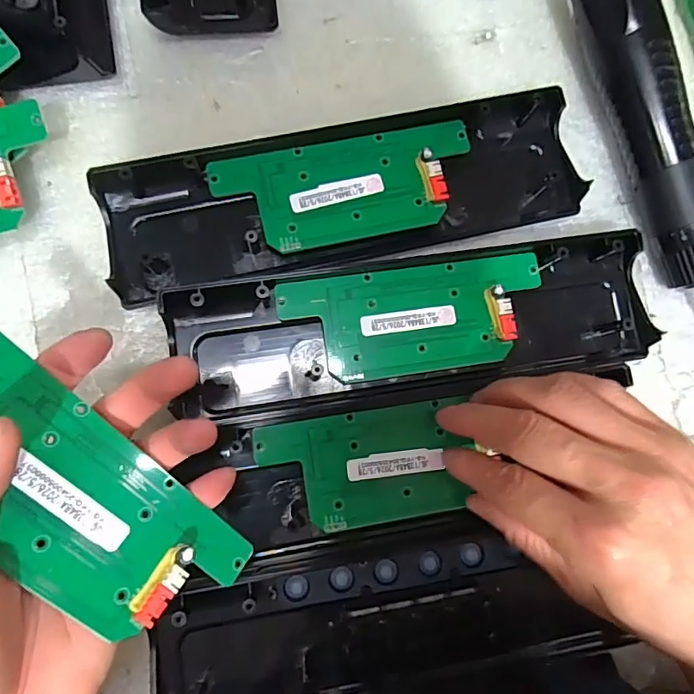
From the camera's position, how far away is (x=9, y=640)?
0.149m

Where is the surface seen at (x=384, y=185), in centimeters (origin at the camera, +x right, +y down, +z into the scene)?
(2.0, -8.5, 25.9)

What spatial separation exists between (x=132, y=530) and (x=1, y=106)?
0.209 meters

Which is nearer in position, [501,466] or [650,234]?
[501,466]

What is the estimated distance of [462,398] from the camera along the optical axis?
24.8cm

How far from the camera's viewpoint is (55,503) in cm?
16.8

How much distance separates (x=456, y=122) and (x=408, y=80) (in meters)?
0.040

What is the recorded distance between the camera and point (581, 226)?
0.276m

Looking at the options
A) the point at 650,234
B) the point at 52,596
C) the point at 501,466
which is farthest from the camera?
the point at 650,234

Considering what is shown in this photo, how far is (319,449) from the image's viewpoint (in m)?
0.237

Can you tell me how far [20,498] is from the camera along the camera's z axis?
0.163 m

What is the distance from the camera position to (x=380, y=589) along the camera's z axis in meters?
0.239

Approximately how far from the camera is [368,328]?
249 millimetres

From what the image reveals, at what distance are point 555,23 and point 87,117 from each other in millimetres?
271

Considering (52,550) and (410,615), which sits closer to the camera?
(52,550)

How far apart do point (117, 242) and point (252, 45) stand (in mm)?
134

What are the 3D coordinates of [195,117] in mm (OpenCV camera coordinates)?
(-82, -124, 265)

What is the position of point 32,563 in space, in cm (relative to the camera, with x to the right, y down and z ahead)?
(-10.3, 7.1, 16.1)

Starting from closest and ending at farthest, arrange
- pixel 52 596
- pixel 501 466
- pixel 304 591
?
pixel 52 596, pixel 501 466, pixel 304 591

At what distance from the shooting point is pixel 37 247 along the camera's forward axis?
25.0 cm

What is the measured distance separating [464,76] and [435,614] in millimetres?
291

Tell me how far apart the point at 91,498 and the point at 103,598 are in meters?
0.034

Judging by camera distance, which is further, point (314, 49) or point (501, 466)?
point (314, 49)
